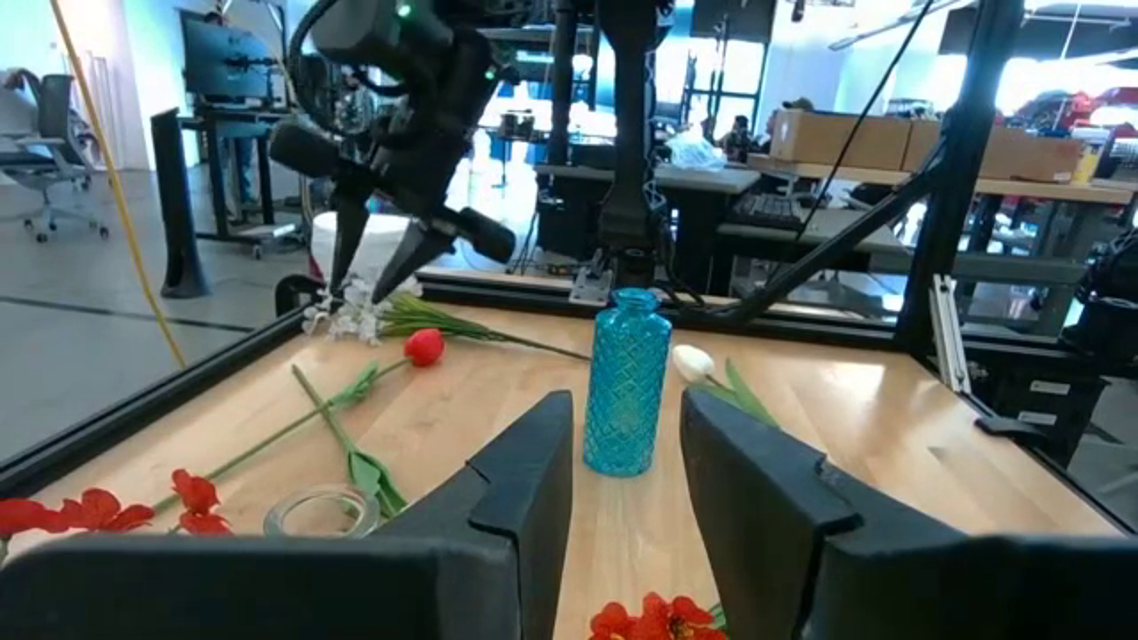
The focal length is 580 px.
Operator: Sweeping across the picture rightward, which of the blue vase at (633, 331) or the red flower at (96, 514) gets touched last?
Robot: the blue vase
Operator: If every pixel's x is replaced by image width minus x, does the red flower at (96, 514) then sit to the right or left of the blue vase?
Robot: right
Operator: Reading the picture as a north-up map, is the red flower at (96, 514) further south than the blue vase?
Robot: yes
